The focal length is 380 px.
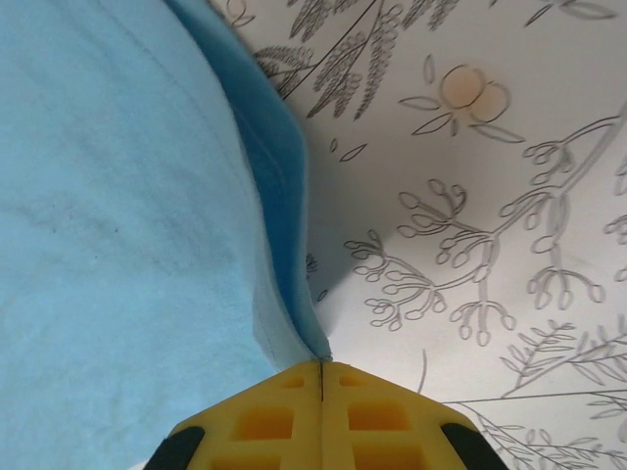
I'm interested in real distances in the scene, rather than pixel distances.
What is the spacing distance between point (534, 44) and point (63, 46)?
146mm

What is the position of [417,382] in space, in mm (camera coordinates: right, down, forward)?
(35, 51, 130)

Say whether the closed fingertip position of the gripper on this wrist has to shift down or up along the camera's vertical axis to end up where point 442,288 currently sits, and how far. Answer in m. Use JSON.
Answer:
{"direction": "up", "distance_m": 0.019}

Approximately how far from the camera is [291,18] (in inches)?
4.14

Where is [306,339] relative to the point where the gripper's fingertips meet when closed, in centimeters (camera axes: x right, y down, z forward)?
(-0.4, -0.5, 2.0)

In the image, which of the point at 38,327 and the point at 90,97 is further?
the point at 38,327

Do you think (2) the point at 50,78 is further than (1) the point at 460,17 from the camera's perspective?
Yes

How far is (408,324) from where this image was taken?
12.4 cm

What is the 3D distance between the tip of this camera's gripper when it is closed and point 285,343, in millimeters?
31

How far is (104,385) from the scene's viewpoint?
18.7 centimetres

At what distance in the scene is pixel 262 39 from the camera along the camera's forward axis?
11.0 centimetres

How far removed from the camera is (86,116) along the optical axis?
0.137m

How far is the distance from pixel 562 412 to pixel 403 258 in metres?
0.068

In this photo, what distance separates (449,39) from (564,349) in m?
0.092

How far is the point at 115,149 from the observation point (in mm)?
138

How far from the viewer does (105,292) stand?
6.44 inches

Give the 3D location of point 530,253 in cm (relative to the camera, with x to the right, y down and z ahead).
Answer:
(5.9, 0.5, 10.5)

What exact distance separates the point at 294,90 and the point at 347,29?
2.2cm

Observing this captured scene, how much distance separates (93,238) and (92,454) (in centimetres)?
13.7

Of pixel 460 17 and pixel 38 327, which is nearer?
pixel 460 17

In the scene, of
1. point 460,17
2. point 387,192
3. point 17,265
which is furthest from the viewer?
point 17,265

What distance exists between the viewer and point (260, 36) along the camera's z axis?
0.360 feet

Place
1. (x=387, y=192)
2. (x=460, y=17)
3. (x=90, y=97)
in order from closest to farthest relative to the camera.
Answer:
1. (x=460, y=17)
2. (x=387, y=192)
3. (x=90, y=97)

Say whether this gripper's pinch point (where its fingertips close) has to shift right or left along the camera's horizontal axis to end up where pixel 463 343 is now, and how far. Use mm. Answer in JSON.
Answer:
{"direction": "right", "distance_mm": 45}

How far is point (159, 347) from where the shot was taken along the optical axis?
0.539 feet

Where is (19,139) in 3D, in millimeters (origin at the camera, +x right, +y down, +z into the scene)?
(-118, -38, 150)

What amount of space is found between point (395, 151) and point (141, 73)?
0.087 metres
